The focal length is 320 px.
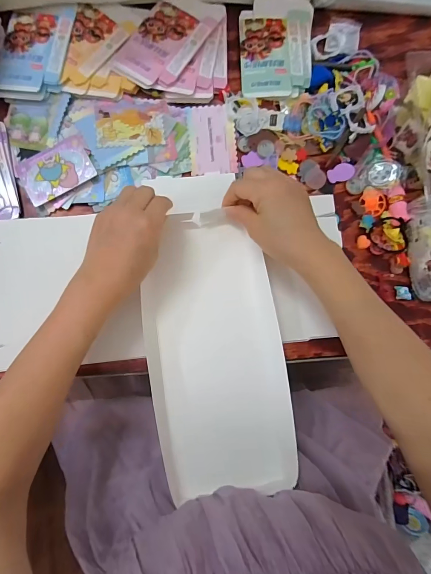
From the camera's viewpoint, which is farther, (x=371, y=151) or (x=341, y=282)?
(x=371, y=151)

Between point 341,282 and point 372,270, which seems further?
point 372,270

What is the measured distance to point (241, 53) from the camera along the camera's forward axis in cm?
46.3

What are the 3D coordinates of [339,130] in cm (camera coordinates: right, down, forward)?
(15.7, -20.4, 46.0)

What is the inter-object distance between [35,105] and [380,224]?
1.565 feet

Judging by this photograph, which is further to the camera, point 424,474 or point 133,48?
point 133,48

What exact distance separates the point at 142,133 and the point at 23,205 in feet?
0.585

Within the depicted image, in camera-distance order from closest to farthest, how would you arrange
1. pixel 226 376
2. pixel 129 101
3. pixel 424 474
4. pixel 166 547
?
1. pixel 166 547
2. pixel 424 474
3. pixel 226 376
4. pixel 129 101

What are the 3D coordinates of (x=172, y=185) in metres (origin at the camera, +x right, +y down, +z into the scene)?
(-0.061, -0.131, 0.426)

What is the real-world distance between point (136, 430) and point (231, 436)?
0.155 metres

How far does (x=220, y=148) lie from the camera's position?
435 millimetres

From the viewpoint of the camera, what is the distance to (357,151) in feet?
1.530

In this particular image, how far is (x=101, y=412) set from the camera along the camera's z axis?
0.432m

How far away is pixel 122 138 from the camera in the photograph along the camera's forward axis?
411 millimetres

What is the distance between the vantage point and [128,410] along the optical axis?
44.8 cm

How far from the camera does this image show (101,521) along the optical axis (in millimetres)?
370

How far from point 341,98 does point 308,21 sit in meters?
0.124

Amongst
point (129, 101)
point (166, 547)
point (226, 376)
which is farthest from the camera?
point (129, 101)

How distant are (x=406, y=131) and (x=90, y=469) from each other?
0.613 m

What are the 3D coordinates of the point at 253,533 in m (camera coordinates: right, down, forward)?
(0.028, 0.195, 0.246)

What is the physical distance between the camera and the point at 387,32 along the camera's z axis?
1.711ft

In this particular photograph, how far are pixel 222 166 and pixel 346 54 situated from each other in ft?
0.787

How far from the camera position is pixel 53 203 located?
0.390 meters
